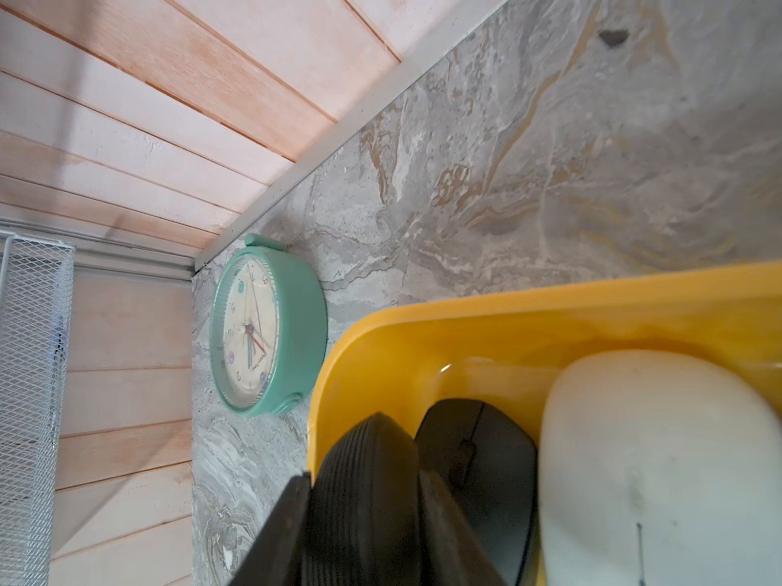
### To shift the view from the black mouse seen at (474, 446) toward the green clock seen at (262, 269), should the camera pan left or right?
Left

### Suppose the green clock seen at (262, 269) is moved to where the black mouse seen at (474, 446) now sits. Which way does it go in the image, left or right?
Right

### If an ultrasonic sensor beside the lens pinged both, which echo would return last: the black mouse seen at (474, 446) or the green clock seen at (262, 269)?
The green clock

